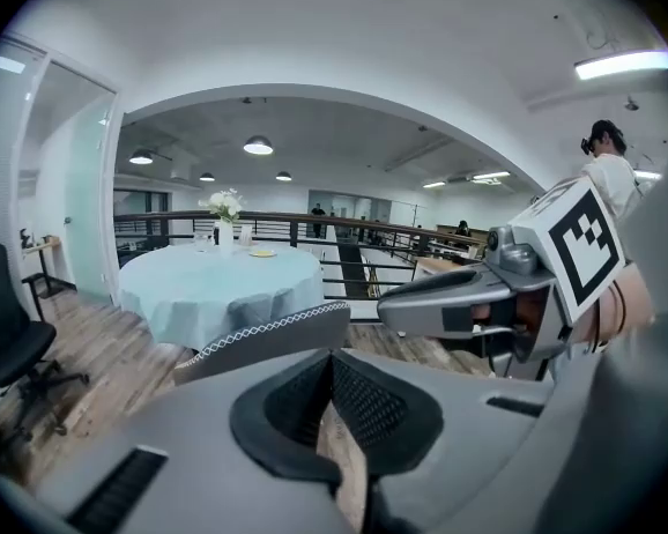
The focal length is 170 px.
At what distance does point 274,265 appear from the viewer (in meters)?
0.766

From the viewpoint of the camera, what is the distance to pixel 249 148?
257.7 cm

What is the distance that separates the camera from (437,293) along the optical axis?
0.108 metres

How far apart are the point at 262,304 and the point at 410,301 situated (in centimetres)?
47.9

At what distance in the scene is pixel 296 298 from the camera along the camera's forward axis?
1.993 feet

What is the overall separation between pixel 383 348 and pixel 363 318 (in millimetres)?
398

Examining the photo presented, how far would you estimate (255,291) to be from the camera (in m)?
0.493

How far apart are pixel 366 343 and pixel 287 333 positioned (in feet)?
4.393

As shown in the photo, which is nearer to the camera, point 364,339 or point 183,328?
point 183,328

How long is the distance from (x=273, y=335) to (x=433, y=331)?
0.706 feet

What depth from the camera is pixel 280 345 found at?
25.3 cm

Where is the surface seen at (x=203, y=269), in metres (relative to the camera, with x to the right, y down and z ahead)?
(-0.512, 0.012, 0.591)

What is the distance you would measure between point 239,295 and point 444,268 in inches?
49.03

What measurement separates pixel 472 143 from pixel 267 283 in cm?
261.7

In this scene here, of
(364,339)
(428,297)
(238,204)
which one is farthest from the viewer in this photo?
(364,339)

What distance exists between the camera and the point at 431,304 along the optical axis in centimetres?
10.1

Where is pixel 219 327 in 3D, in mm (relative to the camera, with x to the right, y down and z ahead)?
(-322, 172, 422)

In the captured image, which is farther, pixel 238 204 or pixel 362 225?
pixel 362 225

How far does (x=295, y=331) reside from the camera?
0.266 meters

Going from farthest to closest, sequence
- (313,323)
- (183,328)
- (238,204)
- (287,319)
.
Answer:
(238,204)
(183,328)
(313,323)
(287,319)

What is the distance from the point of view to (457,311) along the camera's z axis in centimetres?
9.1

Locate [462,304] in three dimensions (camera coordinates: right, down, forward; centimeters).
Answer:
(7.6, 2.2, 8.9)
